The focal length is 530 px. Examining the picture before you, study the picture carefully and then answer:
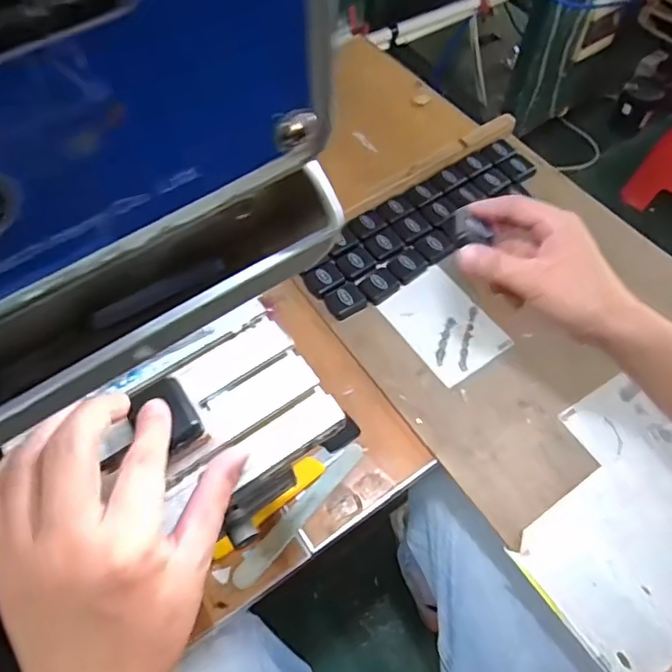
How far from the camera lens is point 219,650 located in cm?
51.3

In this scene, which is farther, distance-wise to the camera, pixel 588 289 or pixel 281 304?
pixel 281 304

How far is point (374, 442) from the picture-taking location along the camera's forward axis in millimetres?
568

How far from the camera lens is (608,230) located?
68.0cm

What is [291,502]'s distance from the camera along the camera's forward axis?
53.6 centimetres

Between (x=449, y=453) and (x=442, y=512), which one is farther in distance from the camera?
(x=442, y=512)

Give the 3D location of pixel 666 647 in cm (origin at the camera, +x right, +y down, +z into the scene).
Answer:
(28.2, 26.6, 45.3)

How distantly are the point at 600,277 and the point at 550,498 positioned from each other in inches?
9.44

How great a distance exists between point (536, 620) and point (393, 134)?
2.198 ft

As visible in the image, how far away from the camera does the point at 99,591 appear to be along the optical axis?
23.2 cm

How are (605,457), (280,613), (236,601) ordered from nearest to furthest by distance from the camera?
1. (236,601)
2. (605,457)
3. (280,613)

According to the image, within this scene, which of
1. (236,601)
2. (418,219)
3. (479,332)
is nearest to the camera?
(236,601)

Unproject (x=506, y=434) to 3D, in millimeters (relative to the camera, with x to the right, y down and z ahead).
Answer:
(180, 104, 560)

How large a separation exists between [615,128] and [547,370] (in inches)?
61.73

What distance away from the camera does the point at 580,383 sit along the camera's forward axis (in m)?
0.571

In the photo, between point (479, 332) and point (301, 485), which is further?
point (479, 332)

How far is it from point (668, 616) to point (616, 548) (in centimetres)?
6.4

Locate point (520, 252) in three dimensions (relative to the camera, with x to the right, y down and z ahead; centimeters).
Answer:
(16.2, -7.3, 46.7)

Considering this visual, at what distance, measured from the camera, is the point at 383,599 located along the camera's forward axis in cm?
108.9

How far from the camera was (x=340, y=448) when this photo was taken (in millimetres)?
564

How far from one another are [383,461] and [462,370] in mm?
135

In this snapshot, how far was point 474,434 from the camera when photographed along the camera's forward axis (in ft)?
1.844

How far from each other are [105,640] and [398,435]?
1.226 ft
